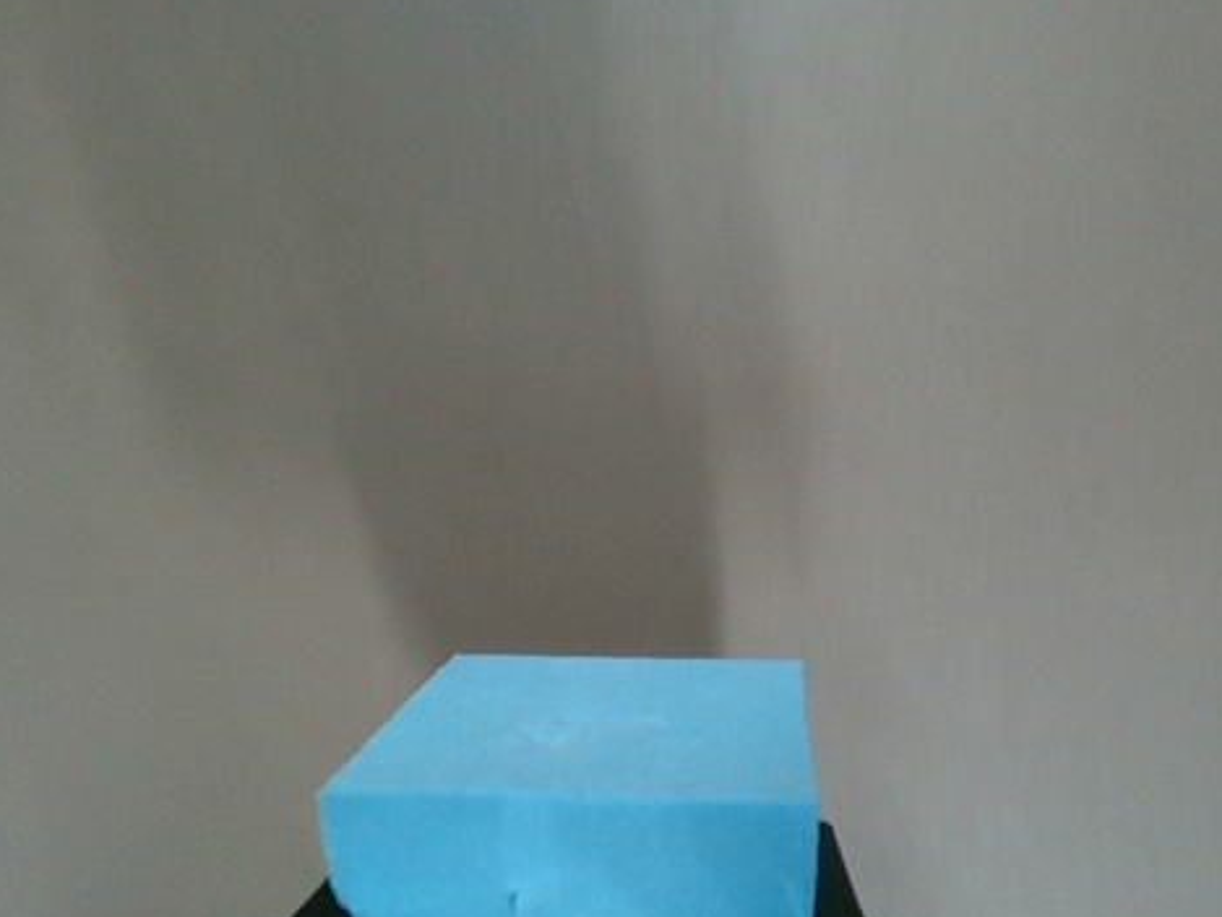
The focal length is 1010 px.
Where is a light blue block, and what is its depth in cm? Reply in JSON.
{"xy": [569, 840], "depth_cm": 12.2}
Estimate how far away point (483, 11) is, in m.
0.210
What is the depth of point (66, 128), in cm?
22.0
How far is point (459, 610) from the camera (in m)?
0.233
